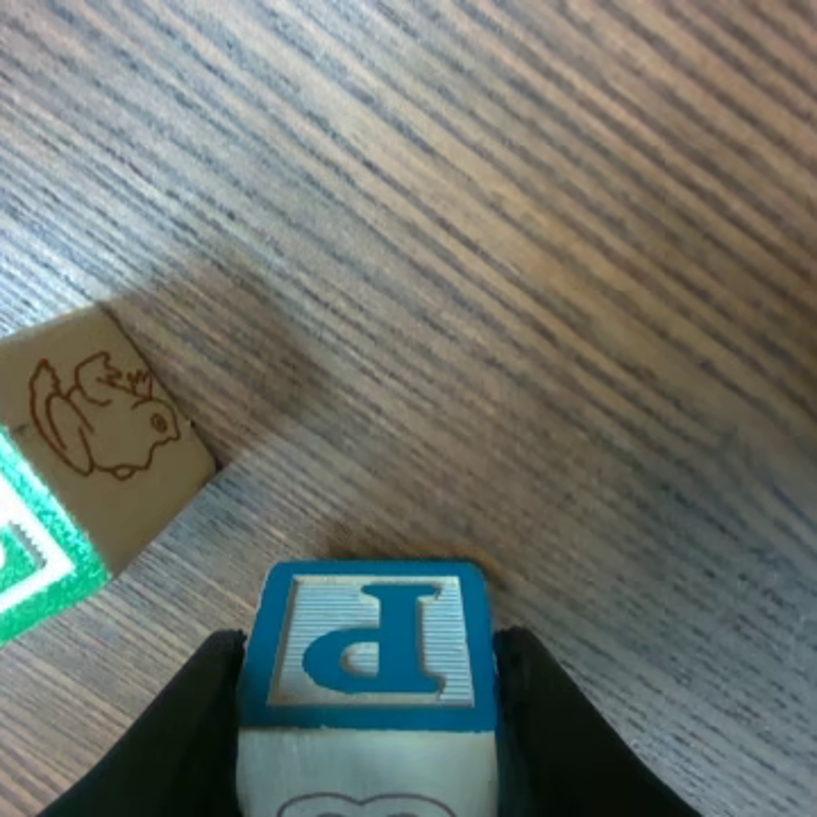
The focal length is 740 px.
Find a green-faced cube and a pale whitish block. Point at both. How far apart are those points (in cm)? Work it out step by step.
Green-faced cube: at (14, 477), depth: about 7.8 cm
Pale whitish block: at (377, 747), depth: about 7.3 cm
Offset in the image plane: about 4.7 cm
Depth offset = 7.8 - 7.3 = 0.5 cm
Straight-line distance = sqrt(offset in the image plane^2 + depth offset^2) = sqrt(4.7^2 + 0.5^2) = 4.7 cm
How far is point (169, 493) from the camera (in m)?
0.095
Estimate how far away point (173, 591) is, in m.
0.119
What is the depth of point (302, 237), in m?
0.095
